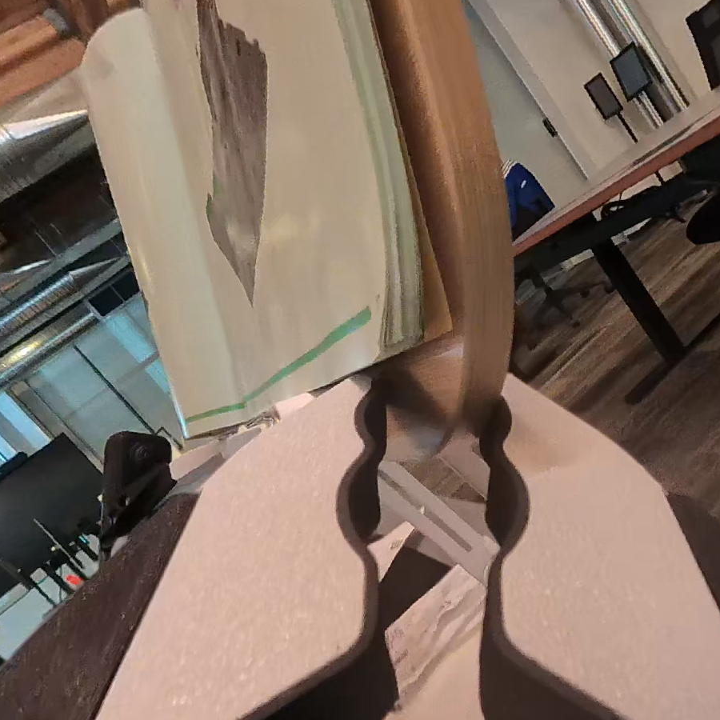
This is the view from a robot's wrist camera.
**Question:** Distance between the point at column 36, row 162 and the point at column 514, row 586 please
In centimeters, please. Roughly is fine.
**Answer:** 429 cm

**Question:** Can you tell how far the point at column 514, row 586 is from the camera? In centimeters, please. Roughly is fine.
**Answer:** 7 cm

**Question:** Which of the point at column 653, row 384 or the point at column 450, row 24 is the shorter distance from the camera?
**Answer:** The point at column 450, row 24

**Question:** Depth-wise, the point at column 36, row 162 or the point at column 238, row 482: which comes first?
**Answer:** The point at column 238, row 482

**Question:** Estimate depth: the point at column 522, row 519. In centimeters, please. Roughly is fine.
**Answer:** 9 cm

